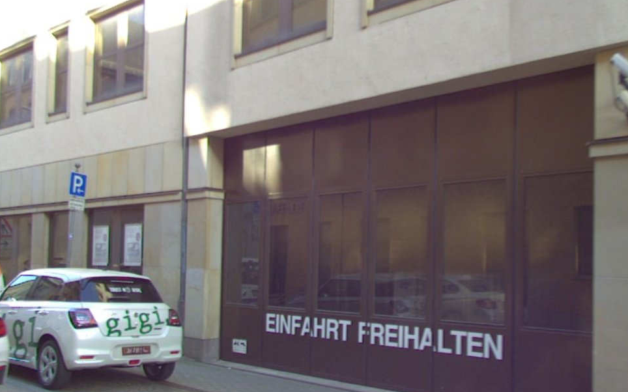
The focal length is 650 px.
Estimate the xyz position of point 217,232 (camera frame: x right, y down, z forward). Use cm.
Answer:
(-178, 67, 1218)

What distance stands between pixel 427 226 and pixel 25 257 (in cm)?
1214

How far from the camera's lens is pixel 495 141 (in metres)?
8.32

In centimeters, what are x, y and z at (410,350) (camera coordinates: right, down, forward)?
(136, 211, 899)

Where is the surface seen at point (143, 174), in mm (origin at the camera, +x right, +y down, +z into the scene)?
(-3466, -416, 13456)

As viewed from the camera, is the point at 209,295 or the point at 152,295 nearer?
the point at 152,295

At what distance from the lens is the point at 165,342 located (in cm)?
852

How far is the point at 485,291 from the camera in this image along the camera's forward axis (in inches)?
332

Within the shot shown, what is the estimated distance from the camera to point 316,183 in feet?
34.9

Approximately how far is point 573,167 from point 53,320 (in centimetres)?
649

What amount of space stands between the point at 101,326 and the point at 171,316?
1081mm

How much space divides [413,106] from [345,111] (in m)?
1.17

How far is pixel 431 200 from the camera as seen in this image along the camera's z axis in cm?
892

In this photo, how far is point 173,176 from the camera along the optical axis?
42.1 ft

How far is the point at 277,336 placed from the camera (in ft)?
35.8

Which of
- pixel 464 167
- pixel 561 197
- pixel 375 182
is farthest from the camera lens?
pixel 375 182

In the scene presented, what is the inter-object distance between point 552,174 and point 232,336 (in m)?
6.54

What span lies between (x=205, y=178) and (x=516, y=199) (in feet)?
19.9

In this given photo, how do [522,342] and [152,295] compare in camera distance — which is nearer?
[522,342]

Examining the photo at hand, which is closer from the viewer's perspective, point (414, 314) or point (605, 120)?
point (605, 120)

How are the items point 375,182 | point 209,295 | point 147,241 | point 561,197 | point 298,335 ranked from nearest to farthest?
point 561,197
point 375,182
point 298,335
point 209,295
point 147,241

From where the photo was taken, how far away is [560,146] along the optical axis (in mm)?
7713

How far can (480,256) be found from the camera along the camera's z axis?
8.32m
